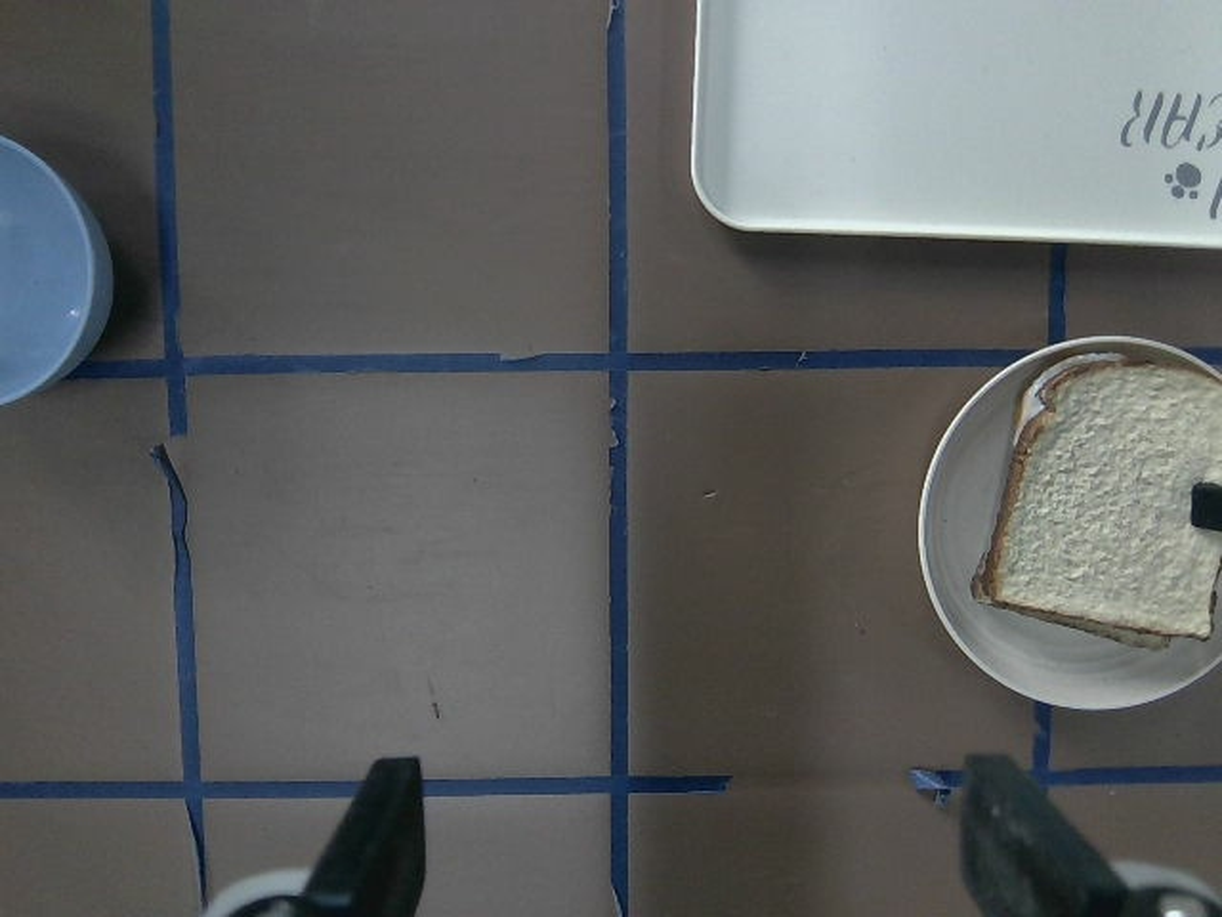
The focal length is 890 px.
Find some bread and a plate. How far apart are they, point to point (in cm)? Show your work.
Bread: at (1096, 549), depth ~ 45.2 cm
Plate: at (1054, 663), depth ~ 48.7 cm
Offset across the image ~ 6.7 cm
Depth offset = 48.7 - 45.2 = 3.5 cm
Straight-line distance = sqrt(offset across the image**2 + depth offset**2) = sqrt(6.7**2 + 3.5**2) = 7.6 cm
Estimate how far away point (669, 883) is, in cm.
50.5
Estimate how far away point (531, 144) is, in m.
0.471
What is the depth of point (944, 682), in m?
0.498
